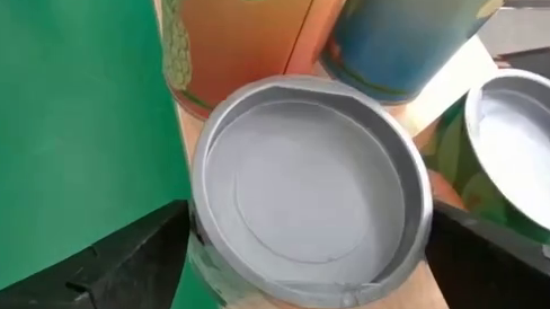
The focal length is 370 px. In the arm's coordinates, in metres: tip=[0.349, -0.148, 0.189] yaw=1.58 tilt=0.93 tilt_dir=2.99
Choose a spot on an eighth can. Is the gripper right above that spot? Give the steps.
Eighth can: pixel (309, 197)
Where the gripper would land: (314, 223)
Gap right in the image: about -0.004 m
Gap up in the image: about 0.003 m
Image right, in the arm's axes = (cos(yaw), sin(yaw)) = (cos(1.58), sin(1.58)) = (-0.009, 1.000)
Image up, in the arm's axes = (-sin(yaw), cos(yaw)) = (-1.000, -0.009)
Move = gap right * image right + gap up * image up = -0.004 * (-0.009, 1.000) + 0.003 * (-1.000, -0.009) = (-0.003, -0.004) m
Goal = tip + move = (0.349, -0.148) + (-0.003, -0.004) = (0.346, -0.152) m
Distance to move = sqrt((-0.003)^2 + (-0.004)^2) = 0.005 m
Lined up (within 0.02 m)? 0.005 < 0.02, so yes
